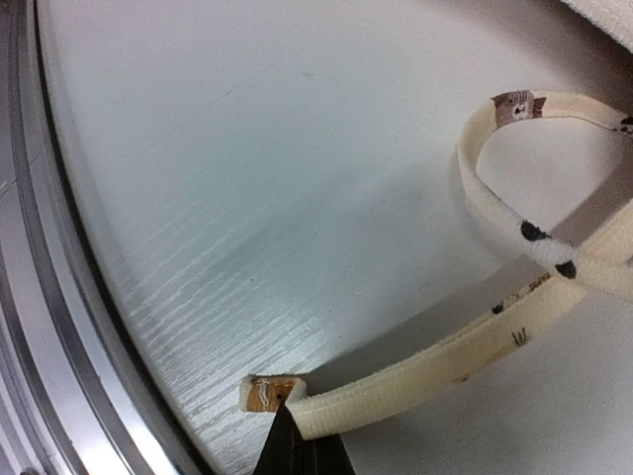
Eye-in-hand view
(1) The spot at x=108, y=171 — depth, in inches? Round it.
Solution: 5 inches
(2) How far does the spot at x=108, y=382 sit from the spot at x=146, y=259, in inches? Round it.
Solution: 2 inches
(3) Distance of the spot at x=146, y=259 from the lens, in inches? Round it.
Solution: 4 inches
